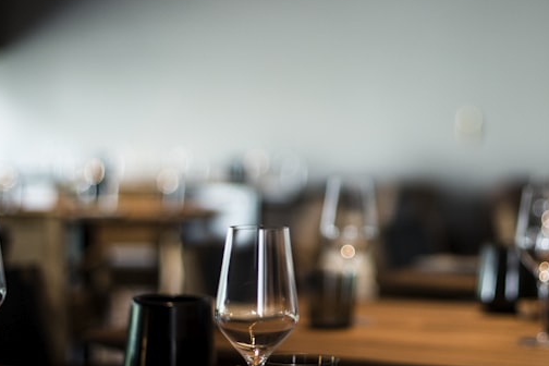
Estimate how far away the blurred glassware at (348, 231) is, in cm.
307.4
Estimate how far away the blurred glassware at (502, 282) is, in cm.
313.3
